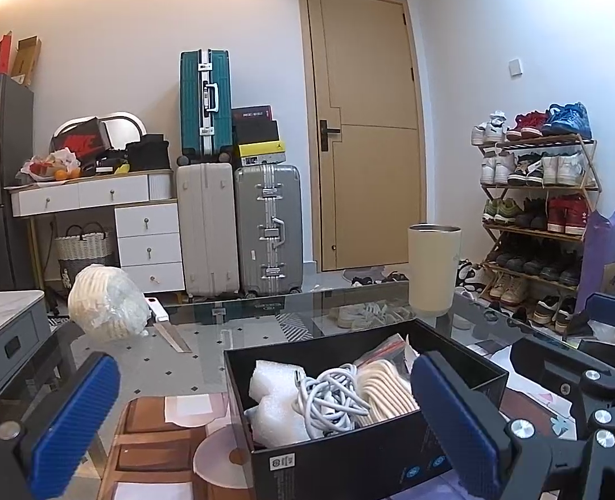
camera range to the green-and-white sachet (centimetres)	not in view
closest between the cream cylindrical bin and point <109, 141>	cream cylindrical bin
